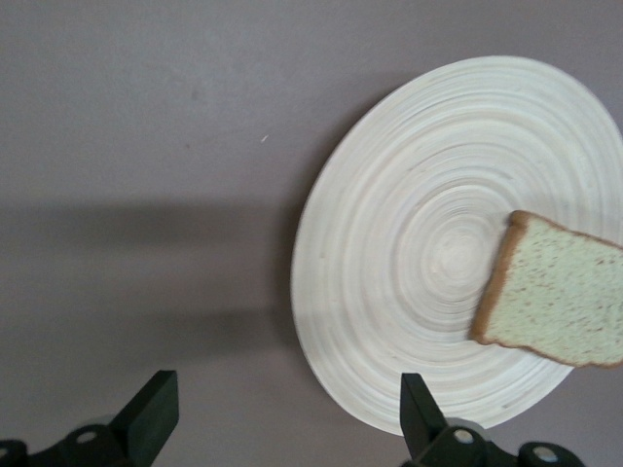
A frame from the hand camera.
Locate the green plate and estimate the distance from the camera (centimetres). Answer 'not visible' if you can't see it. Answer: not visible
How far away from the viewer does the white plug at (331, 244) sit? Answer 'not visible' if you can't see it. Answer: not visible
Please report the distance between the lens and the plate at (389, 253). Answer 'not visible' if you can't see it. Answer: Around 29 centimetres.
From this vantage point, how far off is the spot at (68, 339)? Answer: Around 24 centimetres.
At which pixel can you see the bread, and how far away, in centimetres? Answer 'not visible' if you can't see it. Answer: (560, 292), 31 centimetres
